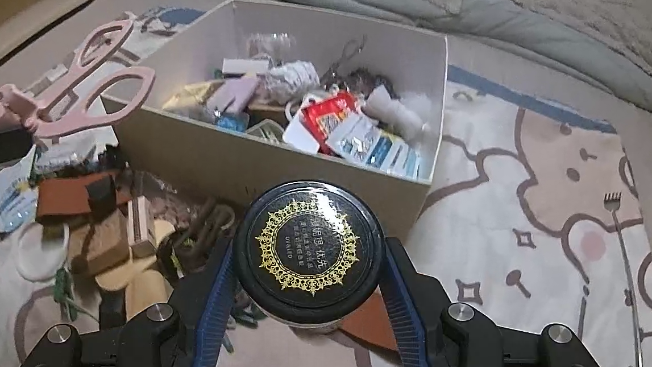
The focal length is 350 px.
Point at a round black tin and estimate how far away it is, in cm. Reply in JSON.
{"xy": [307, 243], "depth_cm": 10.5}
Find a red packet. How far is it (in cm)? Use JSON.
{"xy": [320, 117], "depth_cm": 36.5}
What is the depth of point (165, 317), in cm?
7.4
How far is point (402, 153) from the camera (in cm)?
35.9
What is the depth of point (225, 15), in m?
0.46
